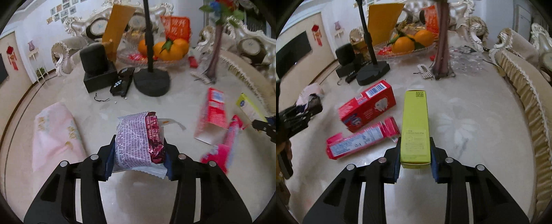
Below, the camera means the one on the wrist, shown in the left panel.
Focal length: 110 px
What's the front-to-back distance from the crinkled snack wrapper at (x=136, y=141) to the pink tissue pack at (x=55, y=132), relative to the camera?
2.6 cm
Identify whichever of the spot at (x=208, y=41) and the spot at (x=189, y=61) lies farther from the camera.
The spot at (x=208, y=41)
Who's closer to the camera, the spot at (x=184, y=46) or the spot at (x=154, y=96)?
The spot at (x=154, y=96)
Could you estimate how far the spot at (x=156, y=171) is from the camera?
8.1 cm
